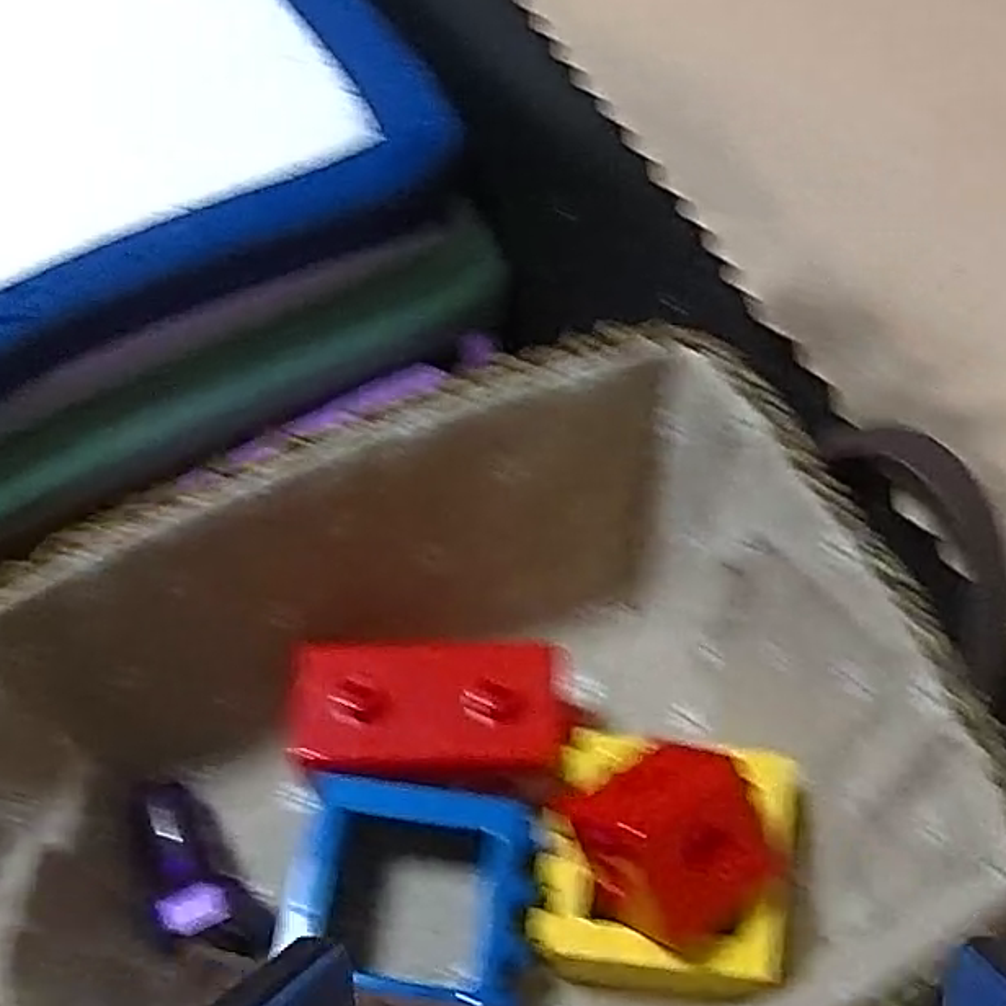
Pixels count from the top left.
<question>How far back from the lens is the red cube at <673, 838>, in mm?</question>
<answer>285 millimeters.</answer>
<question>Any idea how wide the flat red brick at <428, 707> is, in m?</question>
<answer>0.038 meters.</answer>
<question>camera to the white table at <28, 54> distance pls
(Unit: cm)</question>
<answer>43.0 centimeters.</answer>
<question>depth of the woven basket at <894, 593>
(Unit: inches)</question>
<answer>11.2 inches.</answer>
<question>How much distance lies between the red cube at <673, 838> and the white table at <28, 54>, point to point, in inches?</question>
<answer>17.4 inches.</answer>
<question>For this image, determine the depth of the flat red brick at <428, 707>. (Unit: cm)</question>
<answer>31.6 centimeters.</answer>
